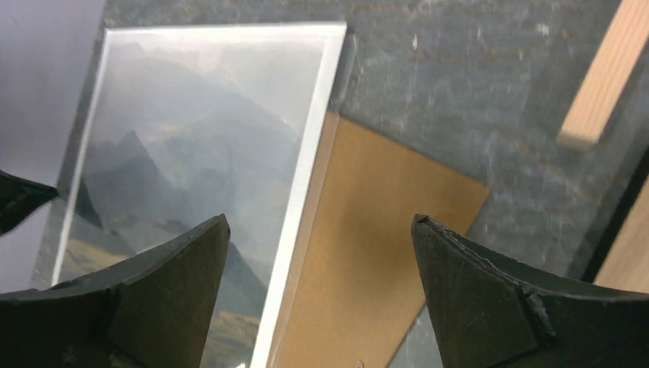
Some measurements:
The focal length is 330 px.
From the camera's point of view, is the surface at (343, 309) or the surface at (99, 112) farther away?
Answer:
the surface at (99, 112)
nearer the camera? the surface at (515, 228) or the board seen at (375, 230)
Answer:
the surface at (515, 228)
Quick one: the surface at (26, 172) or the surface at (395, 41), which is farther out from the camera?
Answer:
the surface at (26, 172)
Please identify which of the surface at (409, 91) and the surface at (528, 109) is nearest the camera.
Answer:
the surface at (528, 109)
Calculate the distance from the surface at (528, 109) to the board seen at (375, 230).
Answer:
9.4 cm
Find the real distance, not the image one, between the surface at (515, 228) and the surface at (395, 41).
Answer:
11.8 cm
